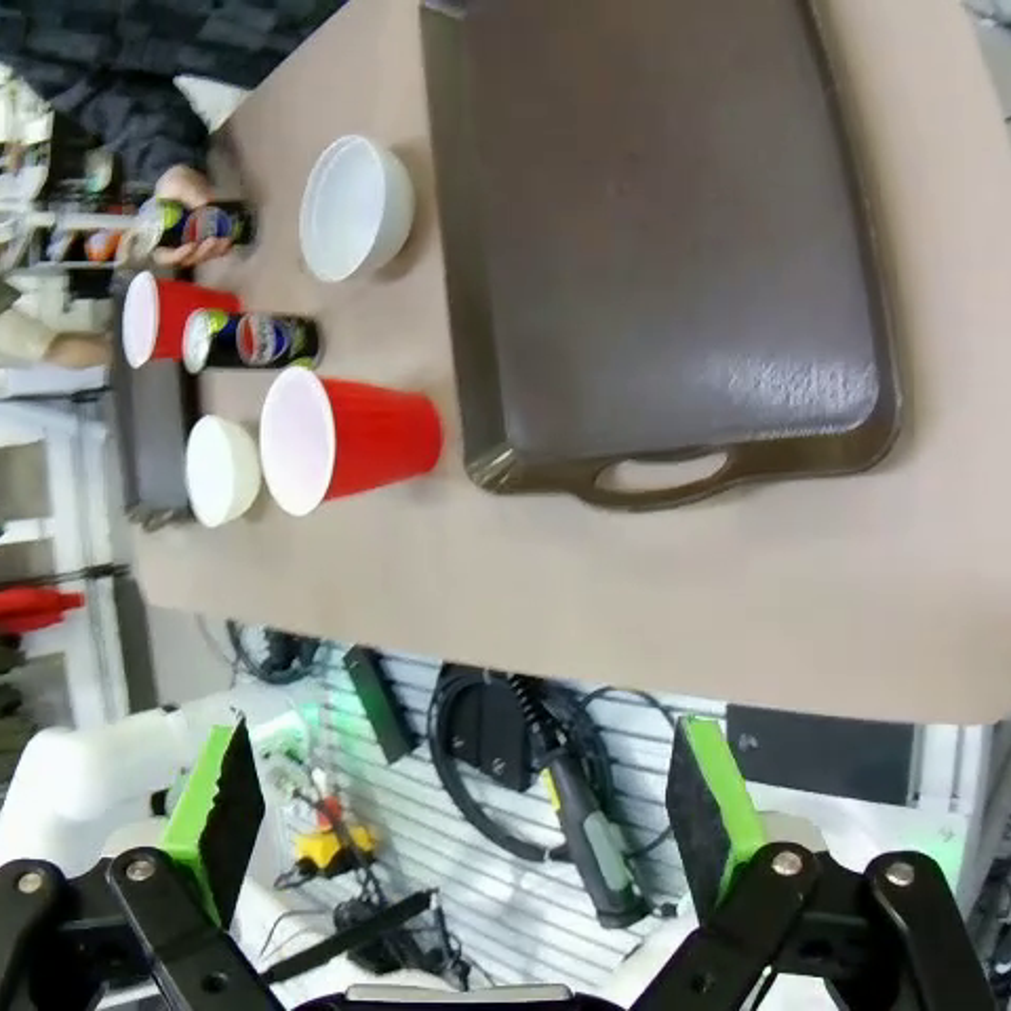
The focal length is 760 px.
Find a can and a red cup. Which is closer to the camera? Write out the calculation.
Can: at (220, 338), depth ≈ 59.9 cm
Red cup: at (338, 437), depth ≈ 48.1 cm
Compare the depths: 48.1 < 59.9
Answer: red cup
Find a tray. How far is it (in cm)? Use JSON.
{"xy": [664, 283], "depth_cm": 39.9}
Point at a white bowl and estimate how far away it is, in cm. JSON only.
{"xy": [338, 247], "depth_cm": 60.4}
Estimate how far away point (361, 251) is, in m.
0.605
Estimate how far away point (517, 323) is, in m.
0.486
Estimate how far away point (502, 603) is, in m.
0.531
